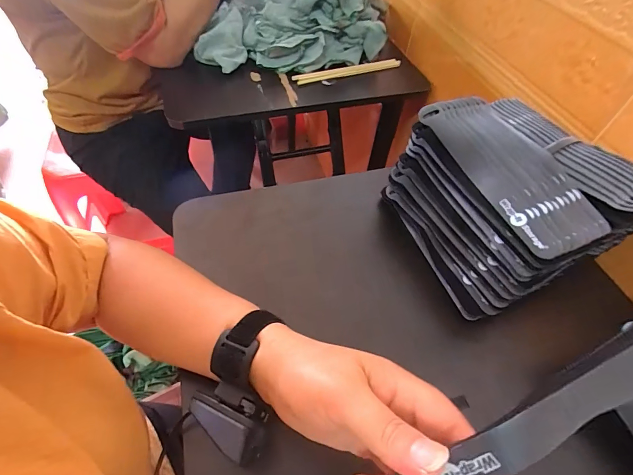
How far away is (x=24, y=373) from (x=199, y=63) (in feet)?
1.872

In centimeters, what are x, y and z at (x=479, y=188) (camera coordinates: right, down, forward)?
(16.2, -4.9, 33.8)

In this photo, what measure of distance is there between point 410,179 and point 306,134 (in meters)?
1.190

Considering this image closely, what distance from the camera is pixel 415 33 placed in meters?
0.694

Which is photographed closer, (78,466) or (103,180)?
(78,466)

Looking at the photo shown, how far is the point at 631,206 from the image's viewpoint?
0.305m

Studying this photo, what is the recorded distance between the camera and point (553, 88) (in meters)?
0.434

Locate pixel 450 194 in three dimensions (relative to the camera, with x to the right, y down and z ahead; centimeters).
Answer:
(14.7, -4.8, 37.4)

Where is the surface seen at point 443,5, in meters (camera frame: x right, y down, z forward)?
(0.222, -0.406, 0.596)

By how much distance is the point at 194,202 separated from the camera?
0.433 m

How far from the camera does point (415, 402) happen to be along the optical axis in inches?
7.67

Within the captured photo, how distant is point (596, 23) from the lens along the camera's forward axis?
0.371 metres

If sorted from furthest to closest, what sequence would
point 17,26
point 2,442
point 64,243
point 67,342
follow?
point 17,26, point 64,243, point 67,342, point 2,442

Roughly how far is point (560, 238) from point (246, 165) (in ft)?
1.916

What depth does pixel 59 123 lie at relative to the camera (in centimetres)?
69.4

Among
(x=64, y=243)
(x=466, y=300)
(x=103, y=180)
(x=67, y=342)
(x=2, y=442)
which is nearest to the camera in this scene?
(x=2, y=442)

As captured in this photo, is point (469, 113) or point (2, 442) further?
point (469, 113)

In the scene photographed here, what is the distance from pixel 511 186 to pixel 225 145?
1.622 ft

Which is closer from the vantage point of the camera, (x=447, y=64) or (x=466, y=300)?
(x=466, y=300)

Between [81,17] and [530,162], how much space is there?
631 mm

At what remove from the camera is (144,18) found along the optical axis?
50.8cm

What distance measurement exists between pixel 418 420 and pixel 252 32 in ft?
2.188

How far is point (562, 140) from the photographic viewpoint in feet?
1.200
